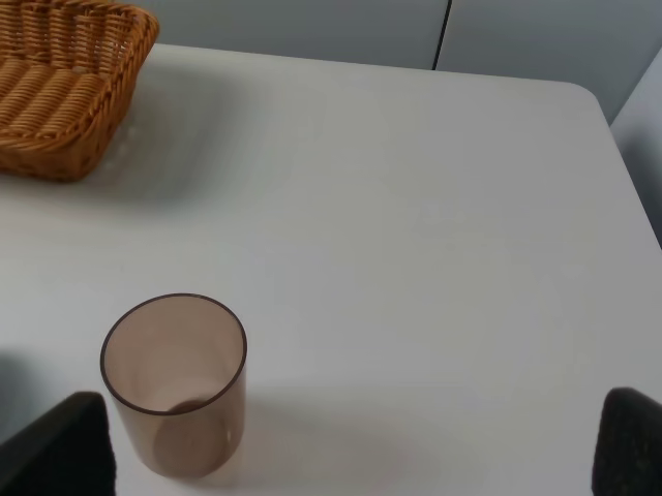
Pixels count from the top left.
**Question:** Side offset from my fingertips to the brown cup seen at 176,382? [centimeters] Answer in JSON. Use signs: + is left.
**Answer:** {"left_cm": 9.8}

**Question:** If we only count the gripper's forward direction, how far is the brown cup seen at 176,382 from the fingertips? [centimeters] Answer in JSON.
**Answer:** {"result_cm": 22.6}

